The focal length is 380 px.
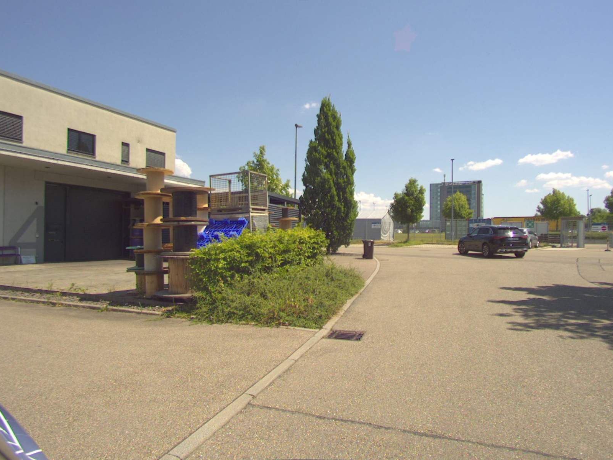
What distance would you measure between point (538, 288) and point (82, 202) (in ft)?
75.1

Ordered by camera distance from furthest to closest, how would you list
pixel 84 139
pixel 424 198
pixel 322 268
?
pixel 424 198
pixel 84 139
pixel 322 268

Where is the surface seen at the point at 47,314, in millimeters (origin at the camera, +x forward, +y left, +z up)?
(7304, 4954, -1560)

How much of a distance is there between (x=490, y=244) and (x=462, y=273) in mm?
8353

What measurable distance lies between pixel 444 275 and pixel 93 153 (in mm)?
20691

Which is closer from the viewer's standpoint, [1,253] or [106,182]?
[1,253]

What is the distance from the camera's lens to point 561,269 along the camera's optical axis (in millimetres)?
12492

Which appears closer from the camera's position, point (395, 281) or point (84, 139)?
point (395, 281)

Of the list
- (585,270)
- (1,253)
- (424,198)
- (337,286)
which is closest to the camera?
(337,286)

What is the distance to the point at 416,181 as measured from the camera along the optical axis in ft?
118

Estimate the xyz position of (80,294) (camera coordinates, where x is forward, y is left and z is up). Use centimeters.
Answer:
(895, 530, -146)

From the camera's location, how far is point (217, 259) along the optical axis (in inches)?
274

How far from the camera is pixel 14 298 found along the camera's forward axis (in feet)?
30.1

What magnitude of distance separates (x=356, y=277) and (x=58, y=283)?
8.73 meters

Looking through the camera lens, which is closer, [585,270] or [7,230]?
[585,270]

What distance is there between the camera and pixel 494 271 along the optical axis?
1206cm

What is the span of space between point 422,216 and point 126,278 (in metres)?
28.8

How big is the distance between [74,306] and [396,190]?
3105 cm

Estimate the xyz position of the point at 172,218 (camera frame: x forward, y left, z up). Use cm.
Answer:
(925, 324, 28)

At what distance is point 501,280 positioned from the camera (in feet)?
33.5

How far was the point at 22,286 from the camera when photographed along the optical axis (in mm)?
10207

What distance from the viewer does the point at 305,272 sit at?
330 inches

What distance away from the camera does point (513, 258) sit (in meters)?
17.5
